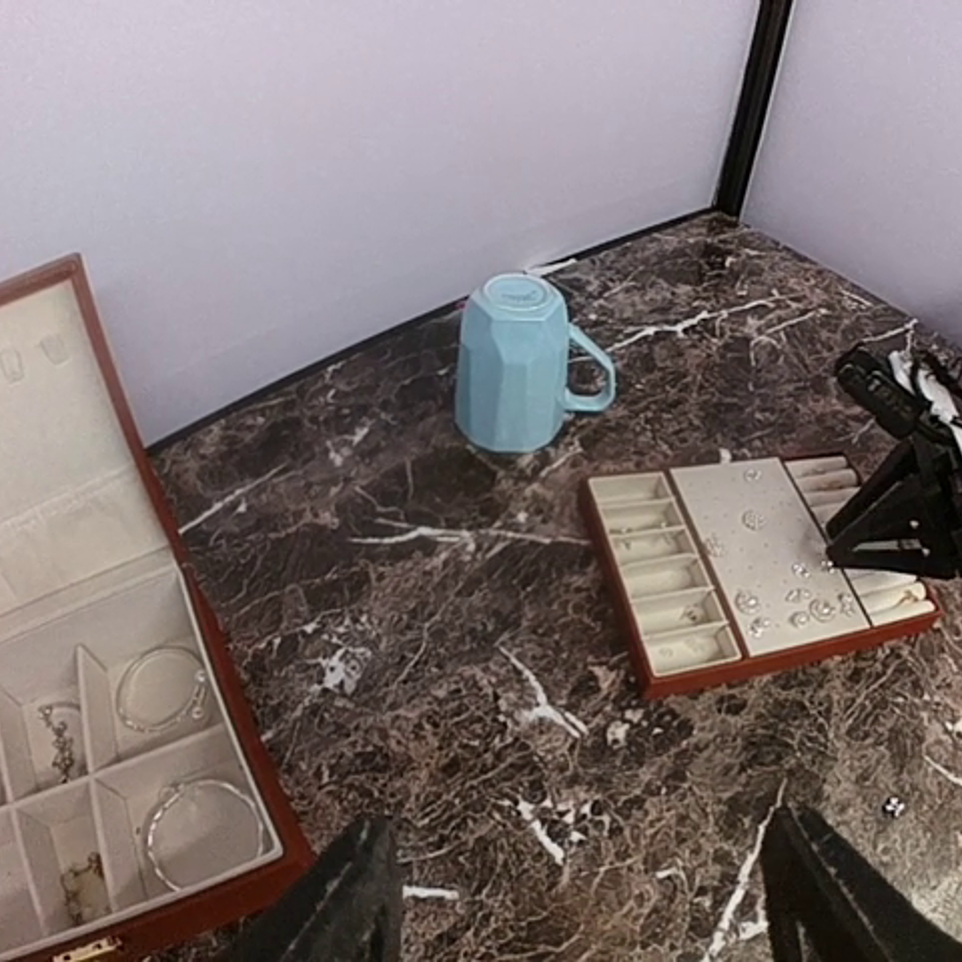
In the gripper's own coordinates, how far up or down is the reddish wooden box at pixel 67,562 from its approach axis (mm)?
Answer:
The gripper should go 74 millimeters down.
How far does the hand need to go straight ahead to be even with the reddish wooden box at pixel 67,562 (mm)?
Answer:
195 millimeters.
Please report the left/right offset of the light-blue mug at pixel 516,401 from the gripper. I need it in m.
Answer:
Looks like 0.040 meters to the left.
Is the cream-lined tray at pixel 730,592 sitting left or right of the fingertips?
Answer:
Should be right.
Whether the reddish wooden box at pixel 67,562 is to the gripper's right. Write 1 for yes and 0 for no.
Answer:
0
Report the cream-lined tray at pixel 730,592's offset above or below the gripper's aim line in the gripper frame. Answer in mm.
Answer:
You'd move 136 millimeters down.
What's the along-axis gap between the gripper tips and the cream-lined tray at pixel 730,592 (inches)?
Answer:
11.0 inches forward.
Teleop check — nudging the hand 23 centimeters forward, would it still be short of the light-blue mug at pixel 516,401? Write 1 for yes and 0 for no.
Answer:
1
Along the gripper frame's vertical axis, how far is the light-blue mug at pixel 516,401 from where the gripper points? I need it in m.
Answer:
It's 0.050 meters down in the gripper's frame.
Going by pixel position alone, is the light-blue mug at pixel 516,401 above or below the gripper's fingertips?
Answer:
The light-blue mug at pixel 516,401 appears above the gripper's fingertips in the image.
